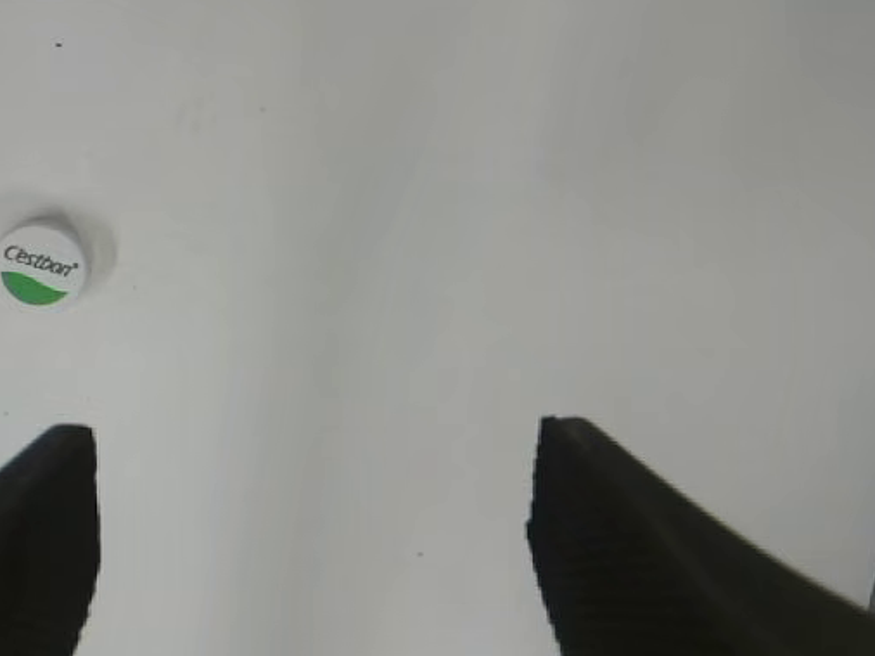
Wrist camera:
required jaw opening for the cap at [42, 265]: 29mm
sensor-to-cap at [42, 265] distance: 289mm
